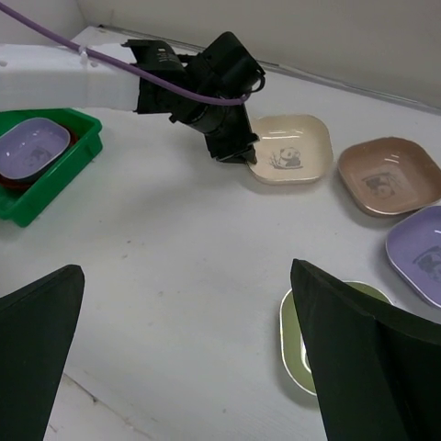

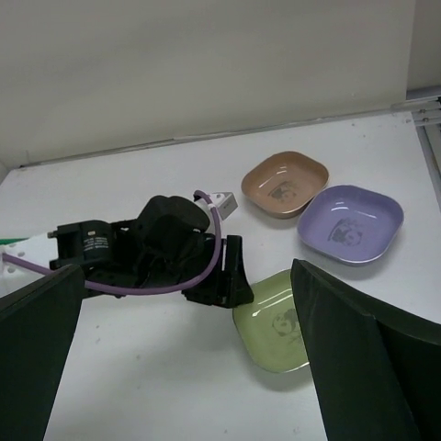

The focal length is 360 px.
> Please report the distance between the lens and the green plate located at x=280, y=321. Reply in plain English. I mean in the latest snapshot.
The green plate located at x=280, y=321 sits about 54.0 cm away.
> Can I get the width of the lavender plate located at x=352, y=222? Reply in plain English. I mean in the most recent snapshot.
14.1 cm wide.
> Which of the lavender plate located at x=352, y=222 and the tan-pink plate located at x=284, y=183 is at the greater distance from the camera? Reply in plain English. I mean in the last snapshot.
Looks like the tan-pink plate.
